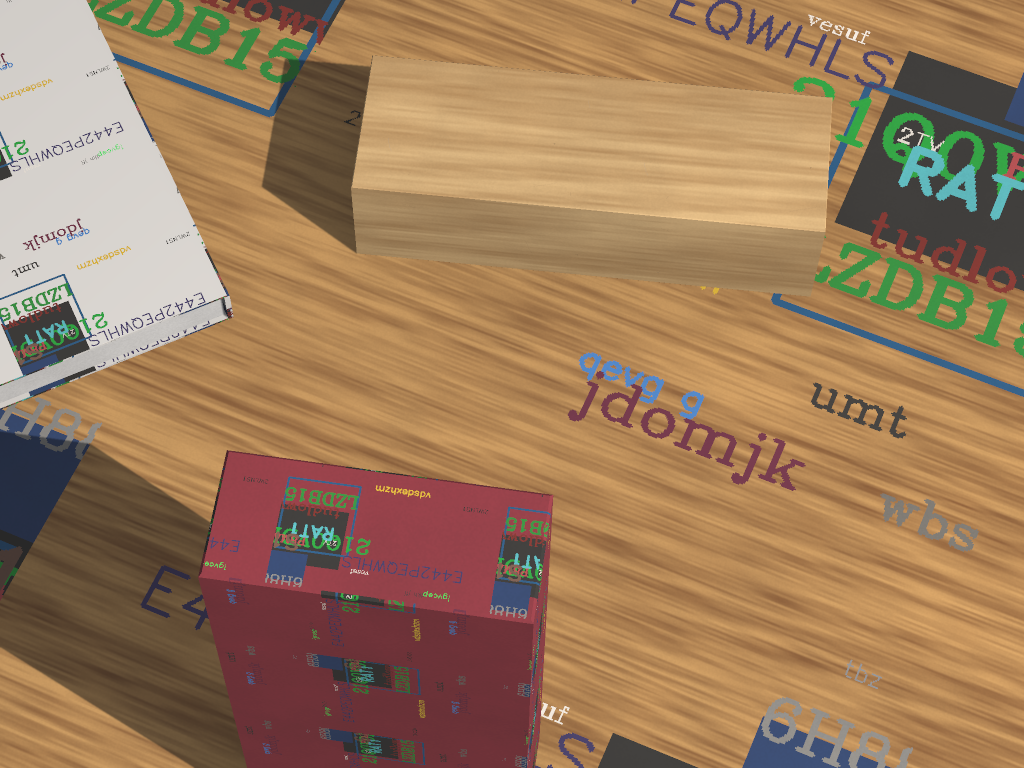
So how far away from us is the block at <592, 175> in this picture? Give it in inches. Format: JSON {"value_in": 34.0}
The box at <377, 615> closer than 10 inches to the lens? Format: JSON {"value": false}
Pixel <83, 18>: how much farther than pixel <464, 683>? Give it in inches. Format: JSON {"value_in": 10.0}
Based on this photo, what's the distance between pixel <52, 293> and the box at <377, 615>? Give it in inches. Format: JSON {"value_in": 11.0}
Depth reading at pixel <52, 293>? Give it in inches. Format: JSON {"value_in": 34.3}
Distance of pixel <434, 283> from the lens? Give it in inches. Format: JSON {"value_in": 35.2}
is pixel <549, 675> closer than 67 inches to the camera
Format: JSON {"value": true}
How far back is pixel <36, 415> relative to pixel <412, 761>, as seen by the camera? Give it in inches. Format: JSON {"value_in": 5.1}
